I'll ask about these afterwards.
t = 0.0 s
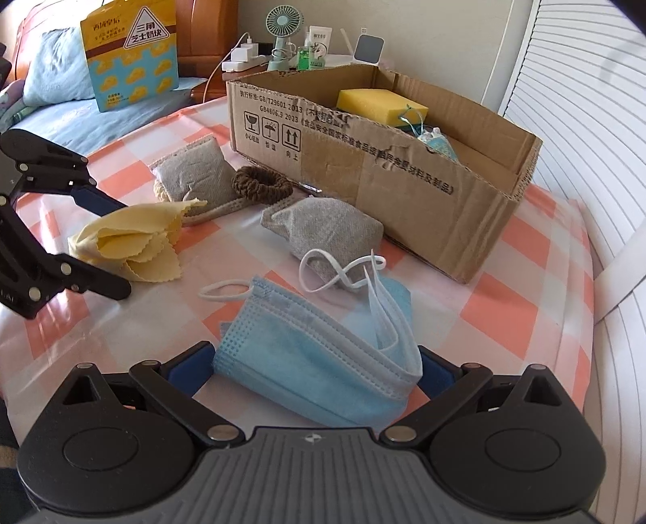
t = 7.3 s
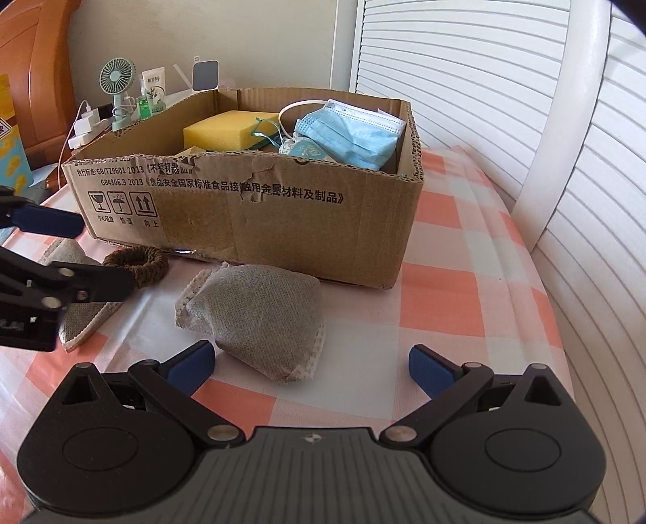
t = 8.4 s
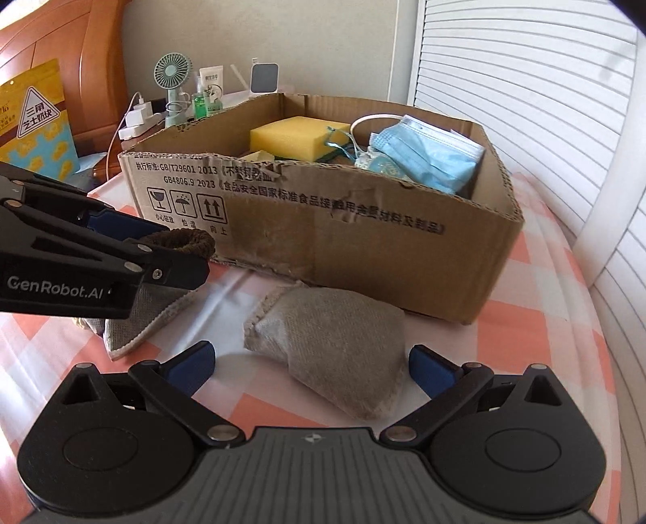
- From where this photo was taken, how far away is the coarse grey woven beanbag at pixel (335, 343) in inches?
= 5.3
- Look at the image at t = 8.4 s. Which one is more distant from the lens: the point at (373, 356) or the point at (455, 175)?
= point at (455, 175)
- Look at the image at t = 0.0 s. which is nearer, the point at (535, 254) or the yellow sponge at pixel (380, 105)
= point at (535, 254)
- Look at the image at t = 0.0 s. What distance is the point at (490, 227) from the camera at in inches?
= 5.8
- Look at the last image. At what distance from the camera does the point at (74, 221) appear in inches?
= 4.8
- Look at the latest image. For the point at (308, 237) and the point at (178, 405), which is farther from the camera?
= point at (308, 237)
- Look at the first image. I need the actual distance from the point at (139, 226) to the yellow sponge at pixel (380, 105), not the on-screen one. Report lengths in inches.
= 10.0
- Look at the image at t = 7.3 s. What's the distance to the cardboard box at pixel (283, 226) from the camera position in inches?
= 6.2
